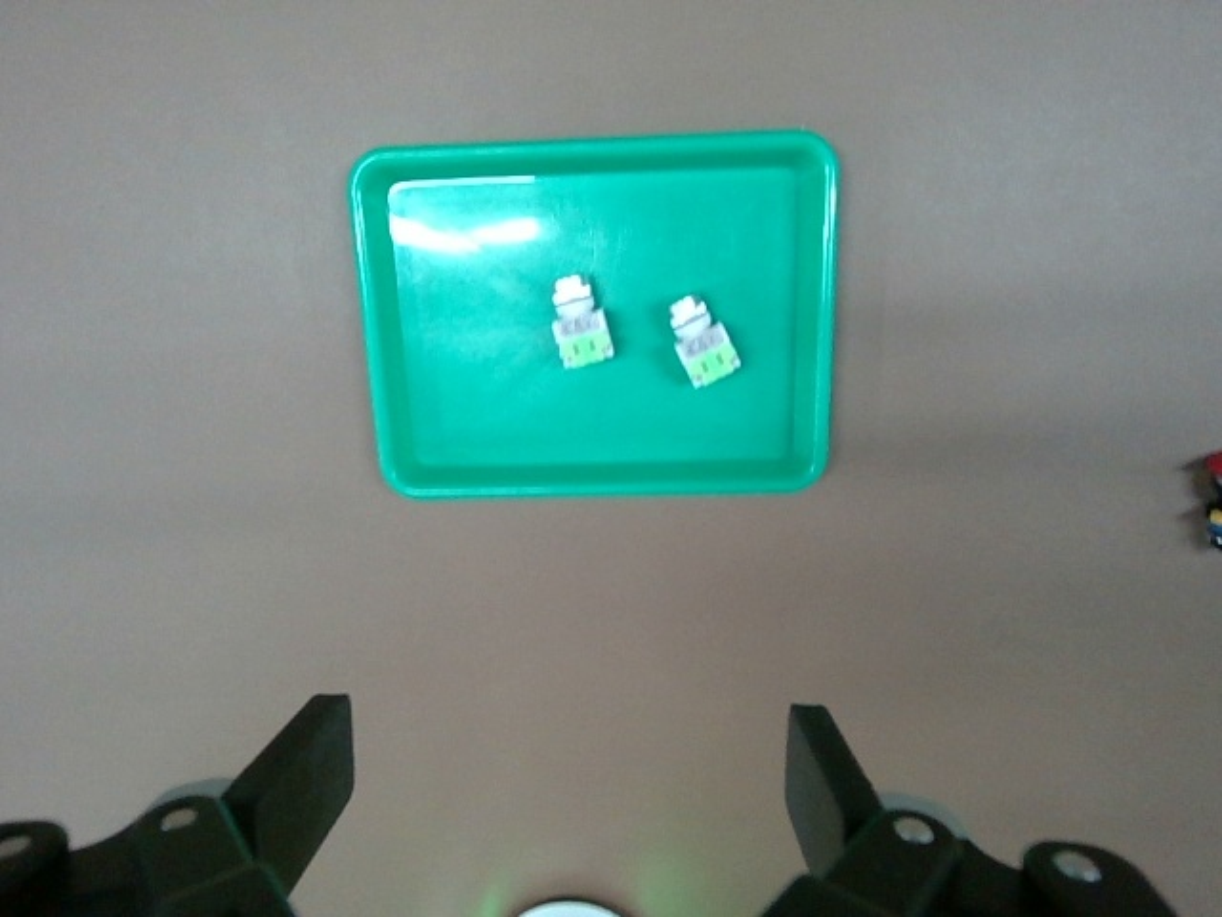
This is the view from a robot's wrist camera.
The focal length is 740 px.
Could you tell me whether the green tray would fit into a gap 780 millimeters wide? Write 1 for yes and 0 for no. 1
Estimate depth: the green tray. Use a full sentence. The camera's distance to the green tray comes out to 529 millimeters.
